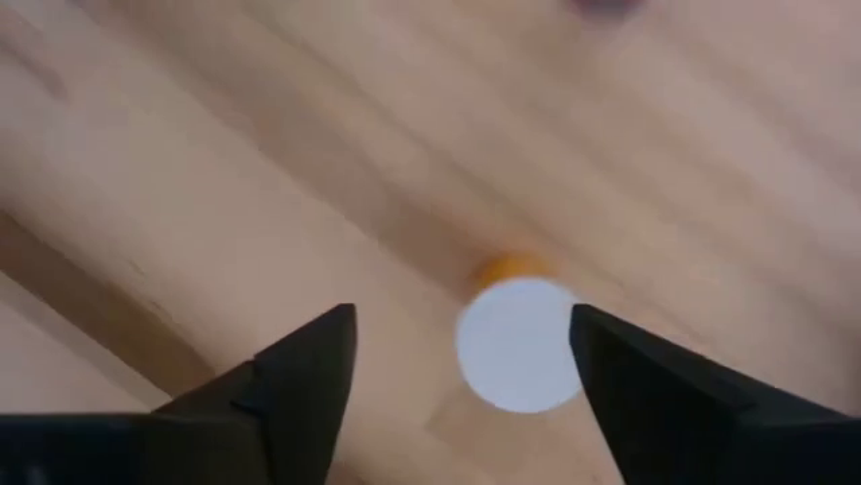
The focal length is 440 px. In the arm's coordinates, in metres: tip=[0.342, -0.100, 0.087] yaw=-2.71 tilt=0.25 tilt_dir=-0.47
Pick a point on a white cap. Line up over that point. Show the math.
White cap: at (518, 342)
Spot straight below the gripper: (484, 250)
Offset right in the picture: about 0.014 m
Offset up in the picture: about -0.018 m
Picture right, in the arm's axes = (cos(yaw), sin(yaw)) = (cos(-2.71), sin(-2.71)) = (-0.908, -0.418)
Picture up, in the arm's axes = (-sin(yaw), cos(yaw)) = (0.418, -0.908)
Move = offset right * picture right + offset up * picture up = 0.014 * (-0.908, -0.418) + (-0.018) * (0.418, -0.908) = (-0.020, 0.010) m
Goal = tip + move = (0.342, -0.100) + (-0.020, 0.010) = (0.322, -0.090) m
Length of the move = sqrt((-0.020)^2 + 0.010^2) = 0.022 m
Already lined up (within 0.02 m)? 0.022 >= 0.02, so no
